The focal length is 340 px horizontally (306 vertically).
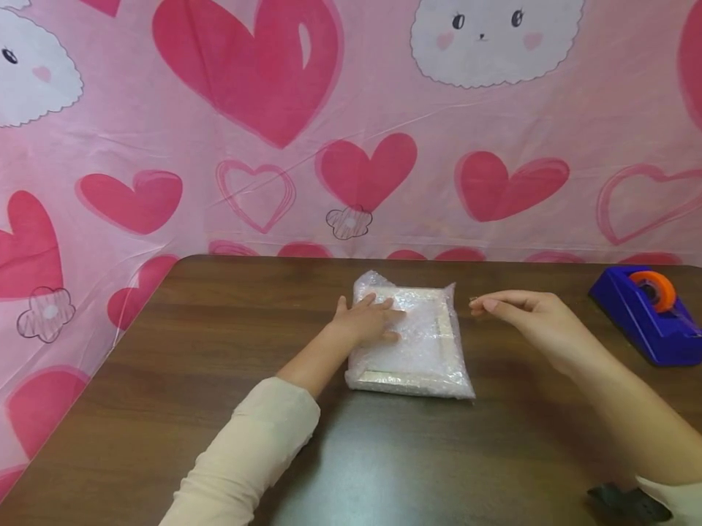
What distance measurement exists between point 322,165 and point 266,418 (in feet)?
1.34

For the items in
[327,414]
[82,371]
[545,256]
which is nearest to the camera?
[327,414]

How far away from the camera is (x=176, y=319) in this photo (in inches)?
21.79

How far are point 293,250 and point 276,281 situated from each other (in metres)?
0.08

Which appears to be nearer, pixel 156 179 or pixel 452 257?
pixel 156 179

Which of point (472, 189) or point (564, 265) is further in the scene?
point (564, 265)

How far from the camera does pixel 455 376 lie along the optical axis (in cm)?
44.4

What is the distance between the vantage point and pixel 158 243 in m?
0.62

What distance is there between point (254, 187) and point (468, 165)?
35.5 cm

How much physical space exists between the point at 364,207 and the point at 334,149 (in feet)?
0.41

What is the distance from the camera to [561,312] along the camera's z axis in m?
0.35

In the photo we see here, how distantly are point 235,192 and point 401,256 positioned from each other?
346 millimetres

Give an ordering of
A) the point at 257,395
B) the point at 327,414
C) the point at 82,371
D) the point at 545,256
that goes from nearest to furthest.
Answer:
the point at 257,395 < the point at 327,414 < the point at 82,371 < the point at 545,256

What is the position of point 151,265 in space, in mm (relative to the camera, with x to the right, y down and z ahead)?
(-428, 6, 693)

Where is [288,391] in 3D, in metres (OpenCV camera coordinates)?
(-0.061, 0.138, 0.325)

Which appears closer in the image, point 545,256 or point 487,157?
point 487,157

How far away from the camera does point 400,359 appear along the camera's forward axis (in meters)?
0.47

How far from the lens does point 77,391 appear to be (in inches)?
18.47

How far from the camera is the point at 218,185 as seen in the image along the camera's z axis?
1.954ft

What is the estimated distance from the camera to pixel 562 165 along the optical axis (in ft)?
1.69

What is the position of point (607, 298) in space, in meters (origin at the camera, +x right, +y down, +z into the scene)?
(0.393, 0.061, 0.561)

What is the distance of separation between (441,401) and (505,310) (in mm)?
170

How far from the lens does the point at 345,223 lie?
24.63 inches
